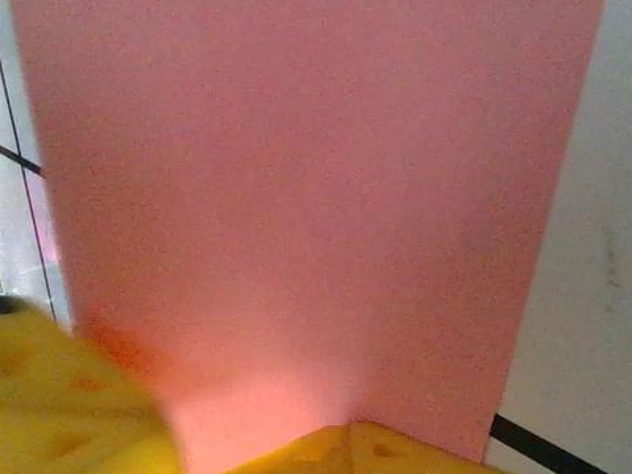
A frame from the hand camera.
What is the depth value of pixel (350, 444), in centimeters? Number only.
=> 7.9
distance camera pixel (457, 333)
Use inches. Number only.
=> 2.7
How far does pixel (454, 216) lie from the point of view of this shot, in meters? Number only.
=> 0.064
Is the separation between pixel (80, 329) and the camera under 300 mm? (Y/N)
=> Y
